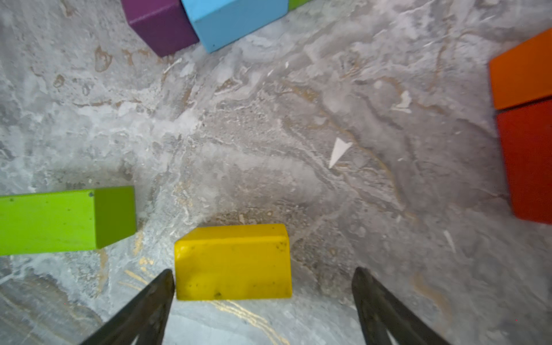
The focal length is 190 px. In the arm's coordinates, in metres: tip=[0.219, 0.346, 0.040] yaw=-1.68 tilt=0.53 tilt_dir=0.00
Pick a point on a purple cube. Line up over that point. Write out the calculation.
Purple cube: pixel (161, 27)
Where the gripper would land: (266, 280)
Gap right in the picture ≈ -0.059 m
Gap up in the picture ≈ 0.126 m
Picture right, in the arm's axes = (cos(yaw), sin(yaw)) = (cos(-1.68), sin(-1.68)) = (-0.109, -0.994)
Picture up, in the arm's axes = (-sin(yaw), cos(yaw)) = (0.994, -0.109)
Move = gap right × picture right + gap up × picture up = -0.059 × (-0.109, -0.994) + 0.126 × (0.994, -0.109) = (0.132, 0.045) m
New position = tip + move = (0.219, 0.346) + (0.132, 0.045) = (0.351, 0.391) m
Distance to move = √(0.132² + 0.045²) = 0.139 m
Lined up already (within 0.02 m)? 0.139 ≥ 0.02, so no
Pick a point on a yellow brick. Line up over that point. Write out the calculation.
Yellow brick: pixel (232, 261)
Where the gripper would land: (266, 280)
Gap right in the picture ≈ -0.016 m
Gap up in the picture ≈ 0.010 m
Picture right, in the arm's axes = (cos(yaw), sin(yaw)) = (cos(-1.68), sin(-1.68)) = (-0.109, -0.994)
Picture up, in the arm's axes = (-sin(yaw), cos(yaw)) = (0.994, -0.109)
Move = gap right × picture right + gap up × picture up = -0.016 × (-0.109, -0.994) + 0.010 × (0.994, -0.109) = (0.012, 0.015) m
New position = tip + move = (0.219, 0.346) + (0.012, 0.015) = (0.231, 0.361) m
Distance to move = √(0.012² + 0.015²) = 0.019 m
Lined up already (within 0.02 m)? 0.019 < 0.02, so yes
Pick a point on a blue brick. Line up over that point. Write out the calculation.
Blue brick: pixel (235, 21)
Where the gripper would land: (266, 280)
Gap right in the picture ≈ -0.018 m
Gap up in the picture ≈ 0.132 m
Picture right, in the arm's axes = (cos(yaw), sin(yaw)) = (cos(-1.68), sin(-1.68)) = (-0.109, -0.994)
Picture up, in the arm's axes = (-sin(yaw), cos(yaw)) = (0.994, -0.109)
Move = gap right × picture right + gap up × picture up = -0.018 × (-0.109, -0.994) + 0.132 × (0.994, -0.109) = (0.133, 0.004) m
New position = tip + move = (0.219, 0.346) + (0.133, 0.004) = (0.352, 0.350) m
Distance to move = √(0.133² + 0.004²) = 0.133 m
Lined up already (within 0.02 m)? 0.133 ≥ 0.02, so no
